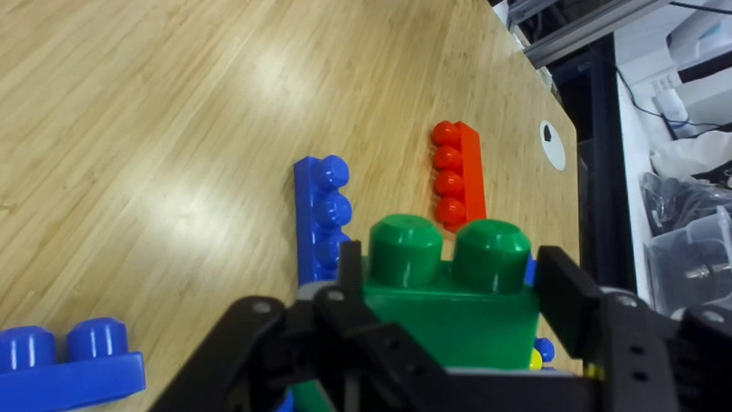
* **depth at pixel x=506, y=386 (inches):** 3.6
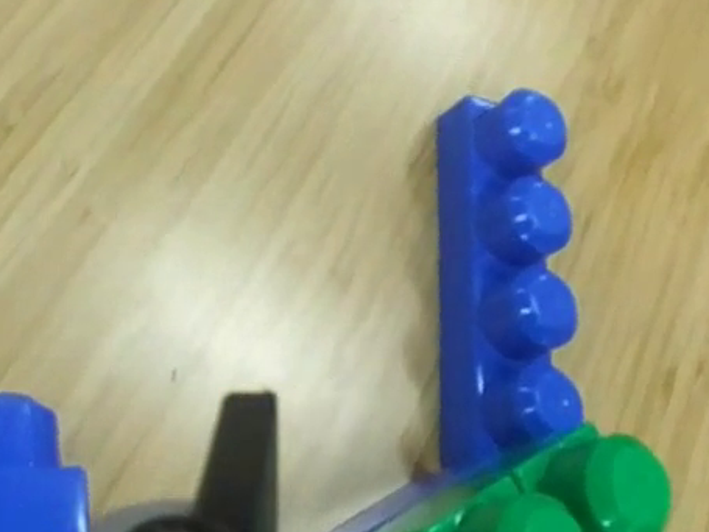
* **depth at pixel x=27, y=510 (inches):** 9.7
